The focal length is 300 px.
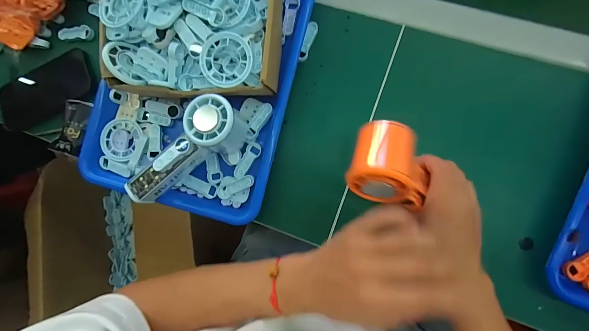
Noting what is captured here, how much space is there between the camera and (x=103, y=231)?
2.574 ft

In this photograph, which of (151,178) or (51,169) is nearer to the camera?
(151,178)

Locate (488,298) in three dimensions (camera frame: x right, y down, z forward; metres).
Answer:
(0.182, 0.125, 0.280)

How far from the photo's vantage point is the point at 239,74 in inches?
12.65

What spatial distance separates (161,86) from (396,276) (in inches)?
12.00

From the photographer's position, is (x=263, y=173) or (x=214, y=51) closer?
(x=214, y=51)

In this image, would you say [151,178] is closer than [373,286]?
No

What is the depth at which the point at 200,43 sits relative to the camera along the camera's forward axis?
325mm

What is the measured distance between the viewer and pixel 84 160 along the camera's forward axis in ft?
1.27

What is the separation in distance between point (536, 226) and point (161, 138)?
0.47 metres

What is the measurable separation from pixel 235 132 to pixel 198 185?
0.09 m

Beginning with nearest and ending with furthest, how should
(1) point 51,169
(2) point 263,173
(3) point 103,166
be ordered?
1. (2) point 263,173
2. (3) point 103,166
3. (1) point 51,169

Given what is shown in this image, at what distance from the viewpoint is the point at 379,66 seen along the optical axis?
14.62 inches

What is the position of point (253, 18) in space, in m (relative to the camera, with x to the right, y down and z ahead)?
(-0.044, -0.160, 0.324)

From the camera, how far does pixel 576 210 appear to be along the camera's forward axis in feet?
1.02

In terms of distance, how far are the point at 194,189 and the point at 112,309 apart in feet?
0.55

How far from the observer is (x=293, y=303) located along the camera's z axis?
25.1 centimetres

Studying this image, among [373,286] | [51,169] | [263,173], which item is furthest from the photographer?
[51,169]

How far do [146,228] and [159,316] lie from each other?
36.0 cm

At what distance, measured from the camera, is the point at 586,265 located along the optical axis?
1.069 feet

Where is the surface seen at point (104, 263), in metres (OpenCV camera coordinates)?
(-0.501, 0.259, 0.785)

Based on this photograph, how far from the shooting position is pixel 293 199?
0.42m

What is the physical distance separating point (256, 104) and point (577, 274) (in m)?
0.42
